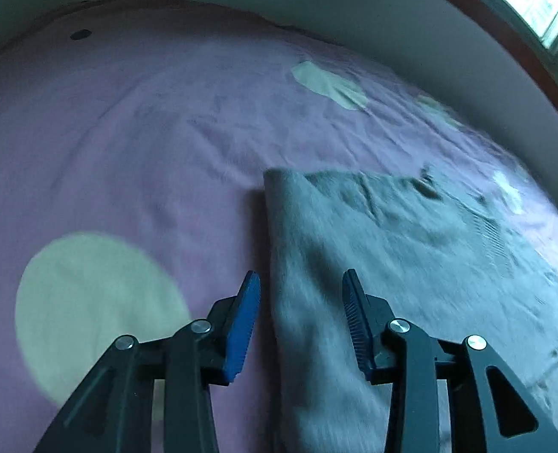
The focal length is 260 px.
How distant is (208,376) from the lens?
6.5cm

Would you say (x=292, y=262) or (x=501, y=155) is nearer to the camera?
(x=292, y=262)

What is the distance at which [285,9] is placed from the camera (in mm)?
383

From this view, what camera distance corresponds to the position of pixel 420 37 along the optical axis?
1.262 feet

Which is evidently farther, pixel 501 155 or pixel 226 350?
pixel 501 155

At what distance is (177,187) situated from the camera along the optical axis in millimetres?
150

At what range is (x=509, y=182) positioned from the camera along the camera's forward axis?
0.372m

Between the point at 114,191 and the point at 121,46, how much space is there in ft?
0.755

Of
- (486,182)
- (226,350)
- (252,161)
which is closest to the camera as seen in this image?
(226,350)

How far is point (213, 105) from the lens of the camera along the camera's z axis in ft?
0.664

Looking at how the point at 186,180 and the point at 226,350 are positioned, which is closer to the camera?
the point at 226,350

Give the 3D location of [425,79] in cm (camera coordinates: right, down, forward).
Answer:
(32.6, -33.1, 45.5)

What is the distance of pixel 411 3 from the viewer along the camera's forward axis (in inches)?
13.06

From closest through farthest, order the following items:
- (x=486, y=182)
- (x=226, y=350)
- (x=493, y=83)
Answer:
(x=226, y=350), (x=486, y=182), (x=493, y=83)

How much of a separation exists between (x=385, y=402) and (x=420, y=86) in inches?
23.82

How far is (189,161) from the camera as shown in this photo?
0.164 m

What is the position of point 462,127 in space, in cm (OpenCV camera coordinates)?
(36.0, -19.3, 39.9)

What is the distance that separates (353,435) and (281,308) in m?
0.074

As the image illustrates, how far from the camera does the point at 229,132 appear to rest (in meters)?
0.190

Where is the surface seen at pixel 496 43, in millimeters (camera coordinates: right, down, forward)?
(504, -427, 336)

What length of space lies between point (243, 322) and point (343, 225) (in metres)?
0.101

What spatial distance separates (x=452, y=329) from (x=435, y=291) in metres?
0.033

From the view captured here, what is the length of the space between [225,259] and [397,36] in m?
0.552
